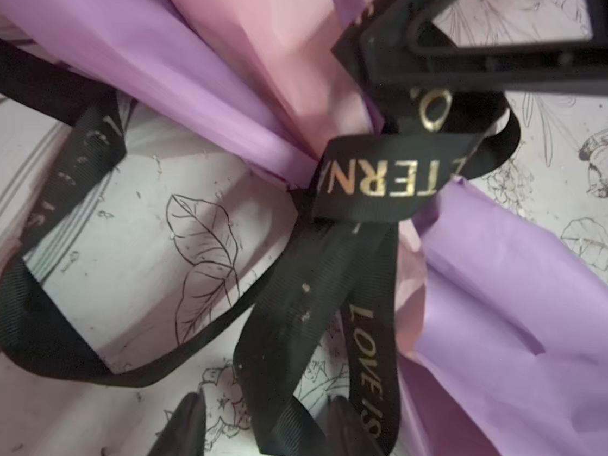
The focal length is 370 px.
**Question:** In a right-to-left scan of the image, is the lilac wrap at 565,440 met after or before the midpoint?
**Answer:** before

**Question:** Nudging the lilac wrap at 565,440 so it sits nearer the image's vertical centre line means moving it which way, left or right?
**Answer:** left

